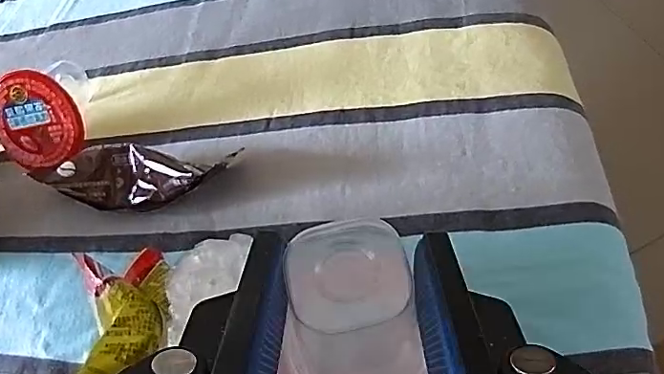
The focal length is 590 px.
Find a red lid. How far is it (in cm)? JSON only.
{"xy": [33, 116], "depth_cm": 22.1}
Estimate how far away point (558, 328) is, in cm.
14.9
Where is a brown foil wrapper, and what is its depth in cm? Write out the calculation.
Location: (108, 177)
Edge pixels: (130, 209), (132, 144)
Span in the image = √((132 - 130)² + (209 - 144)²) = 65 px
Actual span ≈ 2.4 cm
Depth = focal length × actual span / span in the image = 590 × 2.4 / 65 = 21.8 cm
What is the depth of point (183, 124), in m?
0.238
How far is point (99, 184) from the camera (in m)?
0.208
